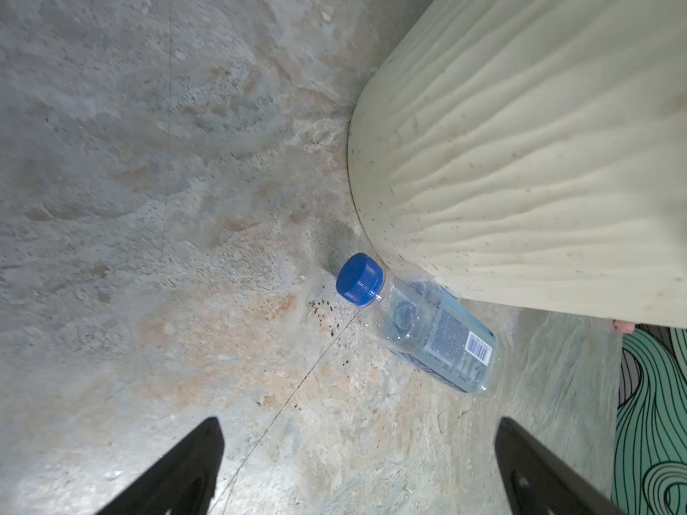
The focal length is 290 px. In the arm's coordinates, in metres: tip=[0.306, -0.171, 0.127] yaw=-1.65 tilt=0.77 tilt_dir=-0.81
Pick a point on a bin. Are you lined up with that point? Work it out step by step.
Bin: pixel (555, 156)
Where the gripper would land if lowered straight down: (258, 360)
Gap right in the picture ~ 0.067 m
Gap up in the picture ~ 0.090 m
Picture right, in the arm's axes = (cos(yaw), sin(yaw)) = (cos(-1.65), sin(-1.65)) = (-0.079, -0.997)
Picture up, in the arm's axes = (-sin(yaw), cos(yaw)) = (0.997, -0.079)
Move = gap right * picture right + gap up * picture up = 0.067 * (-0.079, -0.997) + 0.090 * (0.997, -0.079) = (0.084, -0.074) m
Goal = tip + move = (0.306, -0.171) + (0.084, -0.074) = (0.390, -0.245) m
Length of the move = sqrt(0.084**2 + (-0.074)**2) = 0.112 m
Lined up (within 0.02 m)? 0.112 >= 0.02, so no
